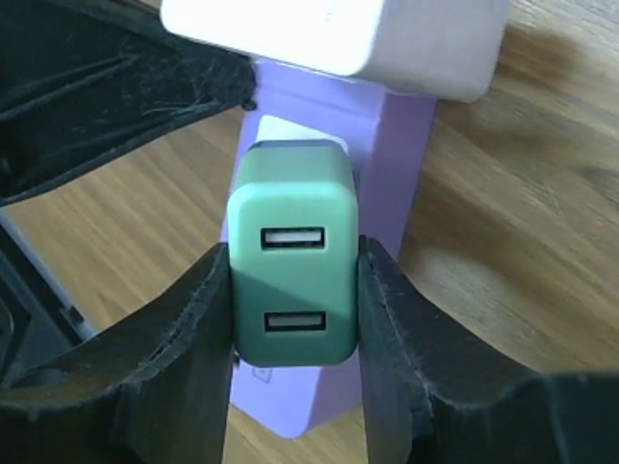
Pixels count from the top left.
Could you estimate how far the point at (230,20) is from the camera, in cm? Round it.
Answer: 13 cm.
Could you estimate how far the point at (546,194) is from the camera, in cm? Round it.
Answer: 18 cm.
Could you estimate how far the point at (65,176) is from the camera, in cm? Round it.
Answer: 18 cm.
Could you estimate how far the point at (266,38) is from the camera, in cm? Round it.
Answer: 12 cm.
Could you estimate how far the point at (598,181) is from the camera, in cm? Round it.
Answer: 17 cm.
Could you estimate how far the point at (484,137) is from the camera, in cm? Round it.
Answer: 19 cm.
